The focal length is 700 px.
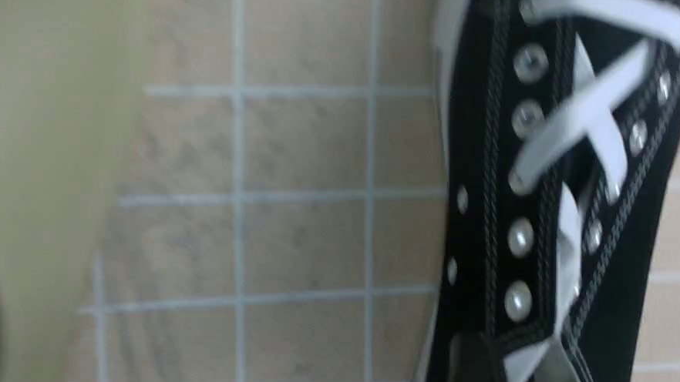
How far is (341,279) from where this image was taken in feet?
0.889

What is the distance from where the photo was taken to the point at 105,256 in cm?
25.8

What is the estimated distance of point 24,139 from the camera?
0.186m

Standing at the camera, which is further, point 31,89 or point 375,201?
point 375,201

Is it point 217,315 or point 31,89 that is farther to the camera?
point 217,315

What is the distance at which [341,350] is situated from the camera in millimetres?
274

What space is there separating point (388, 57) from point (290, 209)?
0.068 meters

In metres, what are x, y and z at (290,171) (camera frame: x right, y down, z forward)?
(-0.019, -0.007, 0.265)

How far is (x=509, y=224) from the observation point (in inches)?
8.27

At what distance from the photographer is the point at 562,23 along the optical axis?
20.5cm

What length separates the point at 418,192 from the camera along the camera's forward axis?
0.892 feet

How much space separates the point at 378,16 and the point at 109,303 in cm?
14.7

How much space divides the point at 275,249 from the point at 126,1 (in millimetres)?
101

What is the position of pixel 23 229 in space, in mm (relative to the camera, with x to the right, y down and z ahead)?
(-81, 10, 183)

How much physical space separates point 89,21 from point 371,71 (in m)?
0.101

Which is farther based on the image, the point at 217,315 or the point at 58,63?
the point at 217,315

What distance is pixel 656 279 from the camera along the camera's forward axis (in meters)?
0.288

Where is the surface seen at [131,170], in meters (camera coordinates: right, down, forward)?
(-0.075, -0.007, 0.256)

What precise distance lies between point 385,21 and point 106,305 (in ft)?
0.487

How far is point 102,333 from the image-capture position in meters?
0.261

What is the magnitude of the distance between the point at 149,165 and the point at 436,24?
11.8 cm
